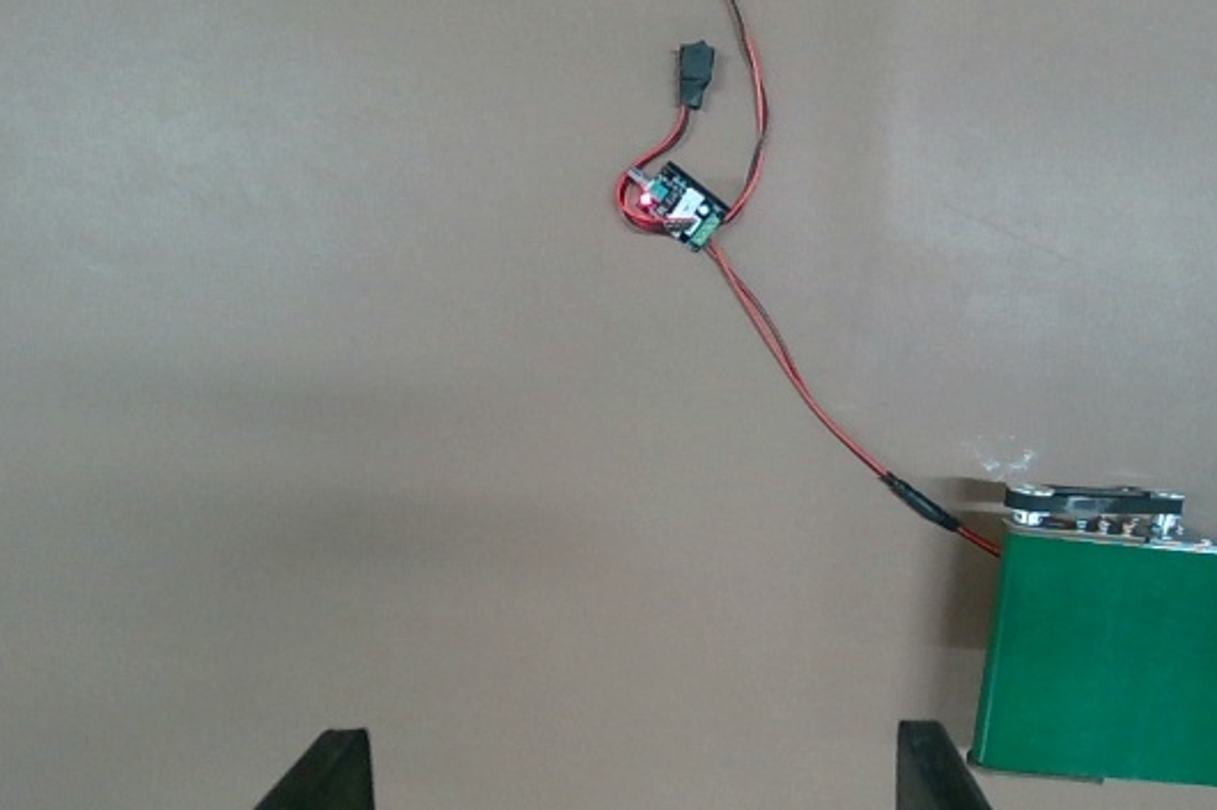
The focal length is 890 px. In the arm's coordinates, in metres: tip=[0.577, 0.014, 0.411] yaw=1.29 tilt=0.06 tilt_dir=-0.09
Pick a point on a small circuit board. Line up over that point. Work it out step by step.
Small circuit board: pixel (676, 198)
Going straight down, the gripper lands at: (673, 412)
Offset right in the picture ≈ 0.005 m
Offset up in the picture ≈ 0.135 m
Picture right, in the arm's axes = (cos(yaw), sin(yaw)) = (cos(1.29), sin(1.29)) = (0.277, 0.961)
Picture up, in the arm's axes = (-sin(yaw), cos(yaw)) = (-0.961, 0.277)
Move = offset right × picture right + offset up × picture up = 0.005 × (0.277, 0.961) + 0.135 × (-0.961, 0.277) = (-0.128, 0.042) m
Target = tip + move = (0.577, 0.014) + (-0.128, 0.042) = (0.449, 0.056) m
Length of the move = √((-0.128)² + 0.042²) = 0.135 m
Lined up before the move (within 0.02 m)? 0.135 ≥ 0.02, so no
